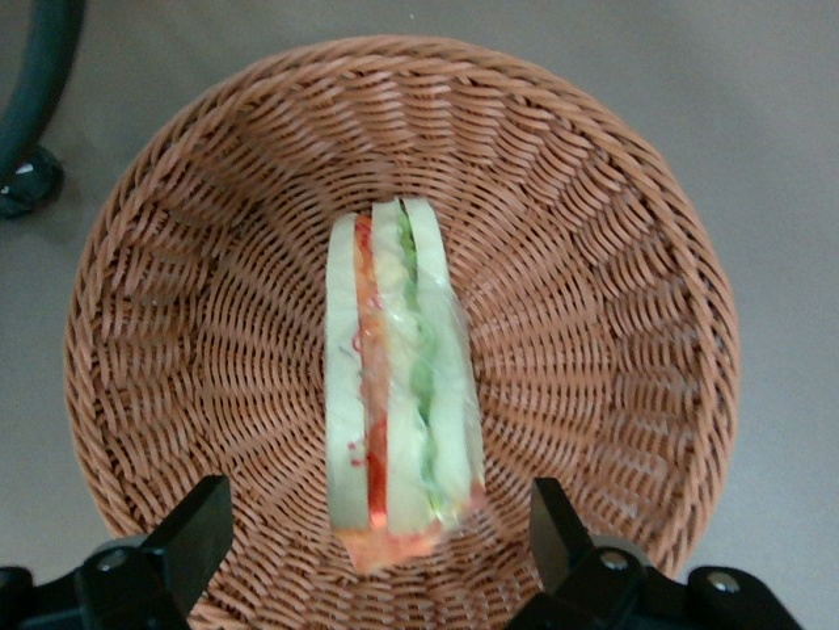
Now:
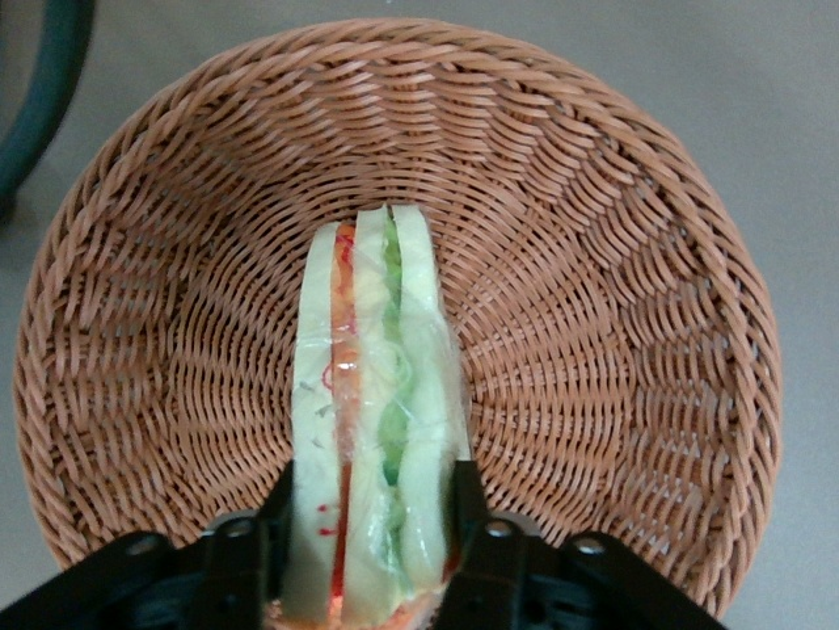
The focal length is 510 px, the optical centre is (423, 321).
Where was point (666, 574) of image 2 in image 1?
[633, 535]
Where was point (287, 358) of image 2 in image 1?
[306, 332]
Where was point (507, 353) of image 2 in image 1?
[504, 336]
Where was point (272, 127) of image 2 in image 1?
[303, 125]
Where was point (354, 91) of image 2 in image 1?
[379, 97]
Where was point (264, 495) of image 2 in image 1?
[278, 456]
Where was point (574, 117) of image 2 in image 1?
[572, 130]
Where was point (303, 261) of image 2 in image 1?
[325, 246]
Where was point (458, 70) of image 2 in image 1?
[472, 84]
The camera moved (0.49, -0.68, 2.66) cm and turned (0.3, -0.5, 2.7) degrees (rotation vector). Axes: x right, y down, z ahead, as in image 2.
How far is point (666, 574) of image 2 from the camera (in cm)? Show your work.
In image 1: (633, 535)
Lens distortion: small
Corrected for the turn = (633, 535) rotated by (-0.3, 0.5, -2.7) degrees = (649, 529)
Disparity in y = 529 - 574 = -45 px
Pixels from centre = 529 - 321 = 208 px
Depth = (focal length · move down - pixels from centre · move ahead) / disparity = (510 · (-0.68) - 208 · 2.66) / (-45) = (-346.8 - 553.28) / (-45) = -900.08 / (-45) = 20.0 cm
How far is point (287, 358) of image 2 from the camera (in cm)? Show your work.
In image 1: (306, 332)
Lens distortion: small
Corrected for the turn = (306, 332) rotated by (-0.3, 0.5, -2.7) degrees = (311, 340)
Disparity in x = 311 - 287 = 24 px
Pixels from centre = 311 - 423 = -112 px
Depth = (focal length · move right - pixels from centre · move ahead) / disparity = (510 · 0.49 - (-112) · 2.66) / 24 = (249.9 - (-297.92)) / 24 = 547.82 / 24 = 22.8 cm
